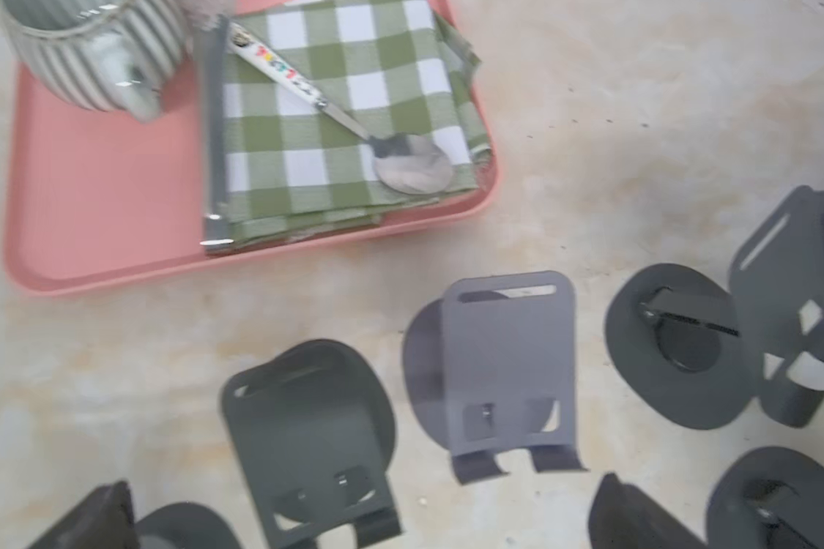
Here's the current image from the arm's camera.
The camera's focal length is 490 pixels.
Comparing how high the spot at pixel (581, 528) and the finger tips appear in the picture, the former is lower.
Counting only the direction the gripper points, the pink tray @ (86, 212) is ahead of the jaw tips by 211 mm.
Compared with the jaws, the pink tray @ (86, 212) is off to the left.
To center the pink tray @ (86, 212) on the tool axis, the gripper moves 163 mm left and 45 mm down.
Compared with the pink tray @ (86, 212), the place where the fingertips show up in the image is lower.
